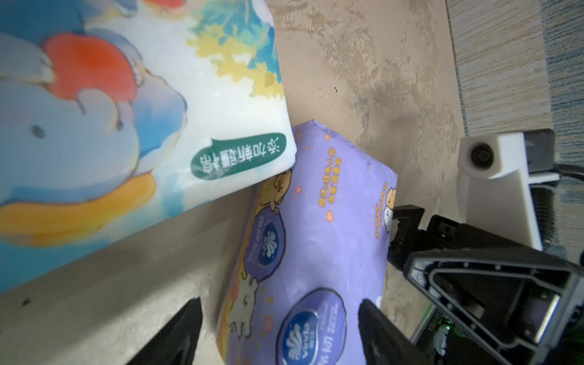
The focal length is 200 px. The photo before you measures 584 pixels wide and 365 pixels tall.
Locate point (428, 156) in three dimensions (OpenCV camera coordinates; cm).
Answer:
(21.4, -2.9, 29.8)

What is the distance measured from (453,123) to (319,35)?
1.028 ft

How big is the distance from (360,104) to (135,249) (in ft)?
0.724

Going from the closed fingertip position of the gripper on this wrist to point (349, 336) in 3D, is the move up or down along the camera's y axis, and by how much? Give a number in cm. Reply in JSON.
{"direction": "down", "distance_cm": 2.8}

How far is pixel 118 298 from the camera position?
10.7 centimetres

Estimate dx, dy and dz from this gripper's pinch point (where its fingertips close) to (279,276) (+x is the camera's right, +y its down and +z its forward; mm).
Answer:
(-2, -6, 4)

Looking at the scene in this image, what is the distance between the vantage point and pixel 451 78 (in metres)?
0.347

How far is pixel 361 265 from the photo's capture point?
117 millimetres

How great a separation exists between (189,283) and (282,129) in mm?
103

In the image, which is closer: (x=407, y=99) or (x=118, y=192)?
(x=118, y=192)

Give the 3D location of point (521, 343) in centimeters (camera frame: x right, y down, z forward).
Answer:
(13.2, 8.6, 11.3)

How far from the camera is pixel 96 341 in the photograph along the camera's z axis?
0.103m

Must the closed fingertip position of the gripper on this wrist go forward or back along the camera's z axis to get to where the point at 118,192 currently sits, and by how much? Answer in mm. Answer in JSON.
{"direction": "back", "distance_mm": 30}

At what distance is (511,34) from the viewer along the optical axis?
346mm

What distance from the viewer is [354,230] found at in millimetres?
115

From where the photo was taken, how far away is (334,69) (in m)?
0.192

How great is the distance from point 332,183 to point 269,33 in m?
0.076

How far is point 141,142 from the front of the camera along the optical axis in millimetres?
68

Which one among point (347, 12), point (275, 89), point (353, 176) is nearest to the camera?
point (275, 89)

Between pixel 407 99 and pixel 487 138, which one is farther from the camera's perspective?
pixel 407 99

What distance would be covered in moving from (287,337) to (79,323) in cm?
10.2

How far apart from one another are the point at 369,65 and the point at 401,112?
0.077 metres

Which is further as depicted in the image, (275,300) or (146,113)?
(275,300)

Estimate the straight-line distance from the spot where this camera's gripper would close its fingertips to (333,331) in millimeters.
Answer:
32

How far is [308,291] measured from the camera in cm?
9.7

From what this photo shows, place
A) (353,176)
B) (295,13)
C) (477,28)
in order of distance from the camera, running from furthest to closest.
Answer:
(477,28)
(295,13)
(353,176)

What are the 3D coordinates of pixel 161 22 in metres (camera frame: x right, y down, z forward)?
(-0.042, -0.051, 0.071)
